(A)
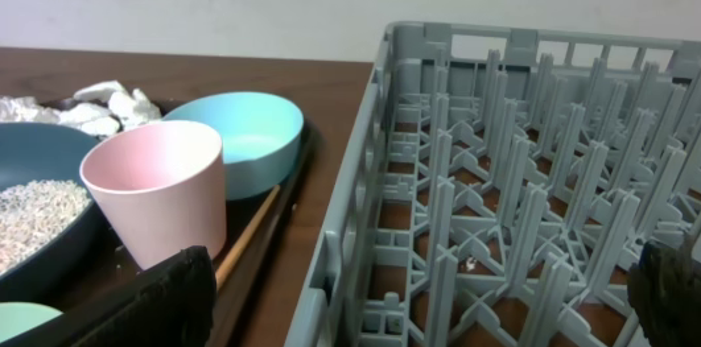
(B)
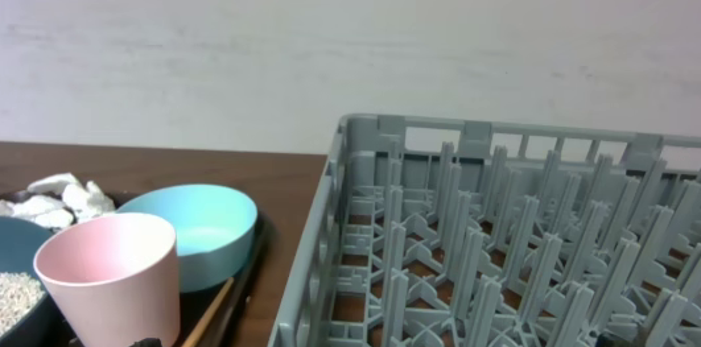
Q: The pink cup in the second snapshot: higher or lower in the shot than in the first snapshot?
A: lower
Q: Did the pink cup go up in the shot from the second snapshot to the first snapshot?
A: yes
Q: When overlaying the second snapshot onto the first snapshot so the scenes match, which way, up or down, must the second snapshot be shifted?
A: up
